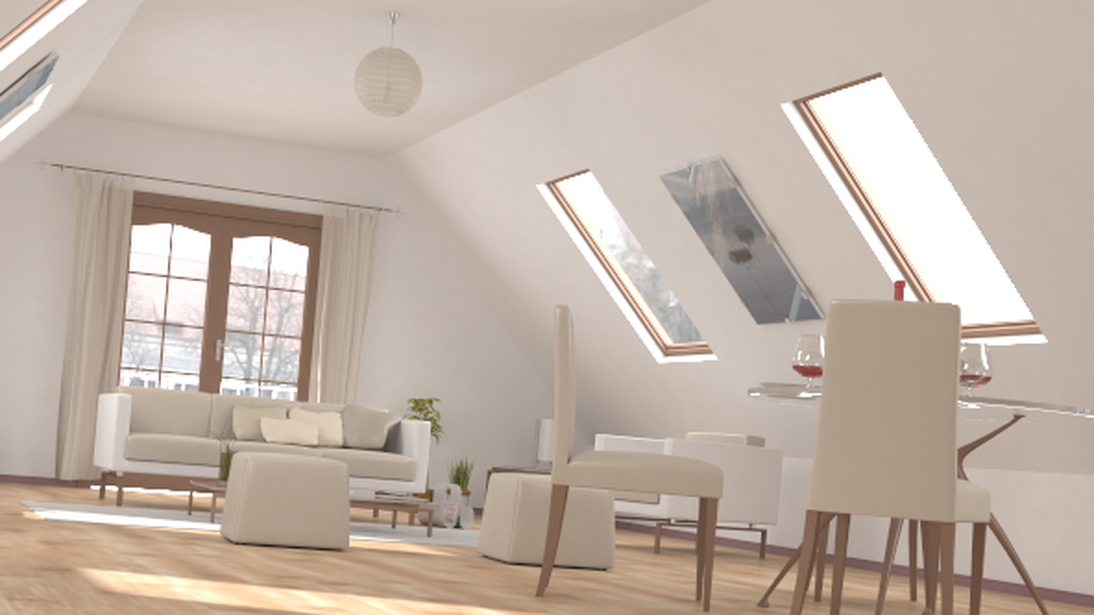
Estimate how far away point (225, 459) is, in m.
8.574
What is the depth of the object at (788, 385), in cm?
570.0
